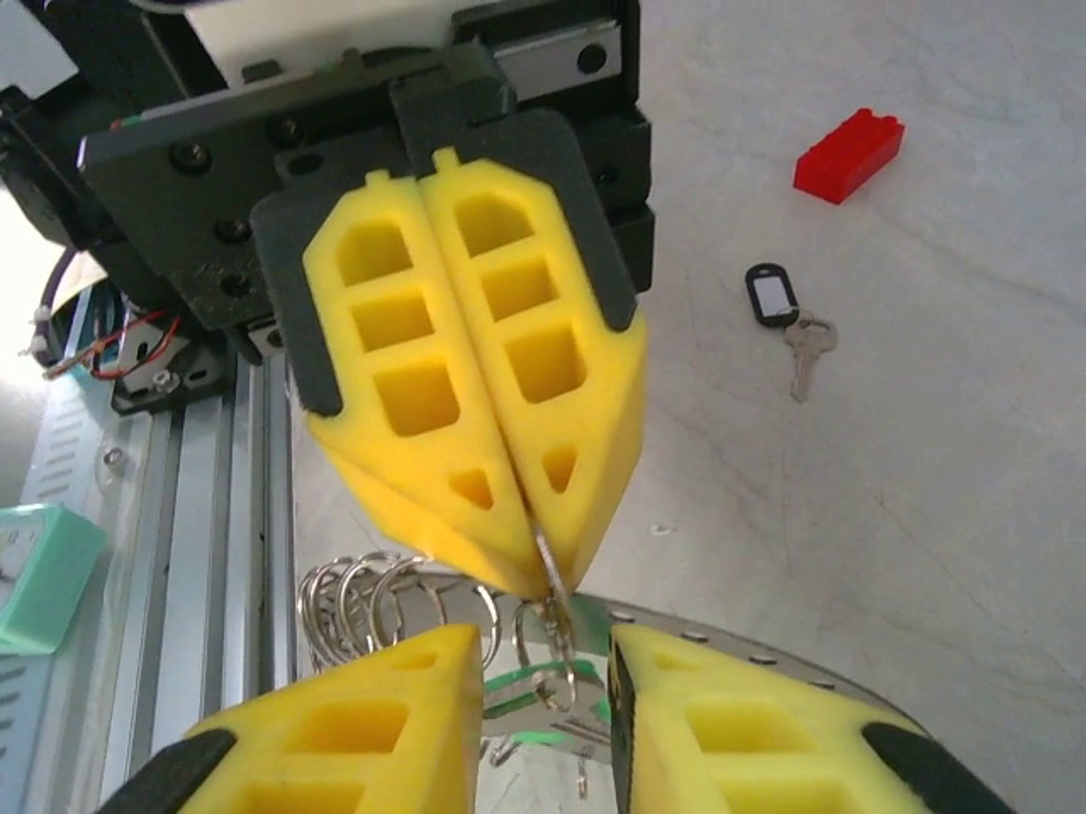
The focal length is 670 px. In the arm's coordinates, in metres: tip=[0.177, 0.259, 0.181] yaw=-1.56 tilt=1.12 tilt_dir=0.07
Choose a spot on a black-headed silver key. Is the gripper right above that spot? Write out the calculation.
Black-headed silver key: pixel (811, 338)
Spot straight below the gripper: below the image
Error right in the image ~ 0.117 m
Error up in the image ~ 0.204 m
Image right, in the arm's axes = (cos(yaw), sin(yaw)) = (cos(-1.56), sin(-1.56)) = (0.011, -1.000)
Image up, in the arm's axes = (-sin(yaw), cos(yaw)) = (1.000, 0.011)
Move = error right * image right + error up * image up = 0.117 * (0.011, -1.000) + 0.204 * (1.000, 0.011) = (0.205, -0.115) m
New position = tip + move = (0.177, 0.259) + (0.205, -0.115) = (0.382, 0.144) m
Length of the move = sqrt(0.205**2 + (-0.115)**2) = 0.235 m
Lined up (within 0.02 m)? 0.235 >= 0.02, so no
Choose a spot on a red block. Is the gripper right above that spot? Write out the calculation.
Red block: pixel (835, 168)
Spot straight below the gripper: below the image
Error right in the image ~ 0.154 m
Error up in the image ~ 0.315 m
Image right, in the arm's axes = (cos(yaw), sin(yaw)) = (cos(-1.56), sin(-1.56)) = (0.011, -1.000)
Image up, in the arm's axes = (-sin(yaw), cos(yaw)) = (1.000, 0.011)
Move = error right * image right + error up * image up = 0.154 * (0.011, -1.000) + 0.315 * (1.000, 0.011) = (0.317, -0.151) m
New position = tip + move = (0.177, 0.259) + (0.317, -0.151) = (0.494, 0.108) m
Length of the move = sqrt(0.317**2 + (-0.151)**2) = 0.351 m
Lined up (within 0.02 m)? 0.351 >= 0.02, so no
